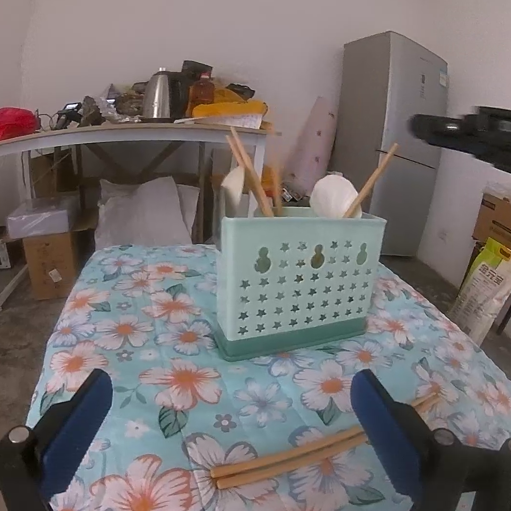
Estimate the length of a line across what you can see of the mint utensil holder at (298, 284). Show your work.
Real span ~ 15.2 cm
Edges: (299, 347), (301, 208)
Span in pixels = sqrt((301 - 299)**2 + (347 - 208)**2) = 139 px
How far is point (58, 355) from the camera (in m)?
0.256
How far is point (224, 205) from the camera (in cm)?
26.2
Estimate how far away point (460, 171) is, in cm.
145.1
